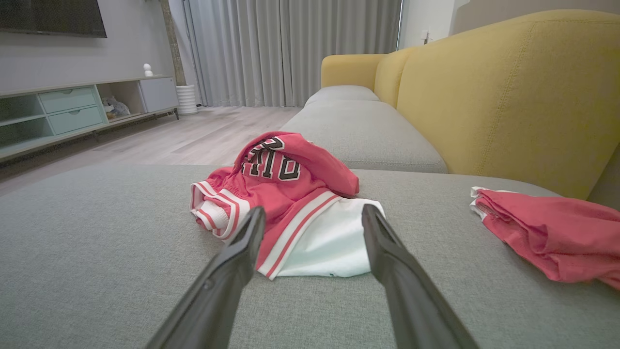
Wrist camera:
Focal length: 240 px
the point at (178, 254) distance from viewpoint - 25 centimetres.
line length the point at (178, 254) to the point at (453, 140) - 71 centimetres.
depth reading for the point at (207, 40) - 342 centimetres.
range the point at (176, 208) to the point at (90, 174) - 29 centimetres.
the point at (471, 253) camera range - 25 centimetres.
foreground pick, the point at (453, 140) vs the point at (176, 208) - The point at (176, 208).
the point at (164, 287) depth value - 22 centimetres.
